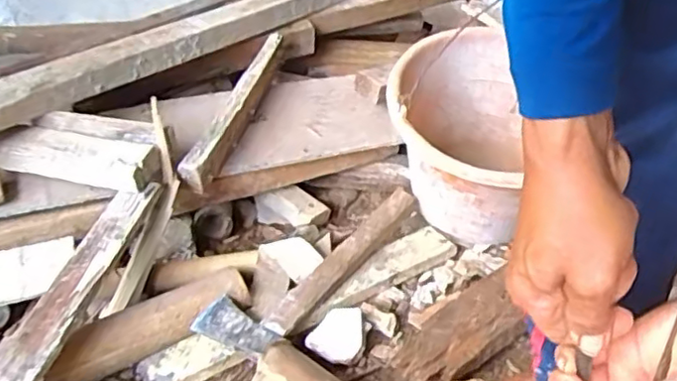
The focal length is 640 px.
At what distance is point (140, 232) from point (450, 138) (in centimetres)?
46.1

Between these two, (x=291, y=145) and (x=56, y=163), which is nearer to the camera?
(x=56, y=163)

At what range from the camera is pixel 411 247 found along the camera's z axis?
32.63 inches

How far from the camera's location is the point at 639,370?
380 millimetres

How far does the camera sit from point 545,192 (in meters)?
0.326

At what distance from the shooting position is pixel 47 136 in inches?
32.97

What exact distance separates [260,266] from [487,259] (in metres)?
0.297

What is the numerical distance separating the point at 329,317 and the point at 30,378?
311 mm

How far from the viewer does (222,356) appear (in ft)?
2.388

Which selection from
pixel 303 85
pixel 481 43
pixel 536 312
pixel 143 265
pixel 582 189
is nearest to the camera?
pixel 582 189

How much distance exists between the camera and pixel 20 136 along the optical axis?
843 mm

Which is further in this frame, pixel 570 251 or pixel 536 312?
pixel 536 312

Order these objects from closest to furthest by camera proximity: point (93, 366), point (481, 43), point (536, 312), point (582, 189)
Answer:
point (582, 189) → point (536, 312) → point (93, 366) → point (481, 43)

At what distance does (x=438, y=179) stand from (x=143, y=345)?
395mm

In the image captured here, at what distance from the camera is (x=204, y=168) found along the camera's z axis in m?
0.849

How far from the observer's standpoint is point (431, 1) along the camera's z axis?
3.940ft

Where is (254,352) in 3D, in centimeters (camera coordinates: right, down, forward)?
(-9.2, 17.7, 70.5)

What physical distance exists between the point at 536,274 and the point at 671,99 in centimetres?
14.9

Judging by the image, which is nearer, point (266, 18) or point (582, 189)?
point (582, 189)

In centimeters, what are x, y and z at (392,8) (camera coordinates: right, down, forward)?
(9.9, -33.6, 117.1)

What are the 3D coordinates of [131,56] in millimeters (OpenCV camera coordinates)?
(-290, -189, 904)

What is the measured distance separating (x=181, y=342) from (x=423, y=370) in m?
0.280

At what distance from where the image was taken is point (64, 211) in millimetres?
869
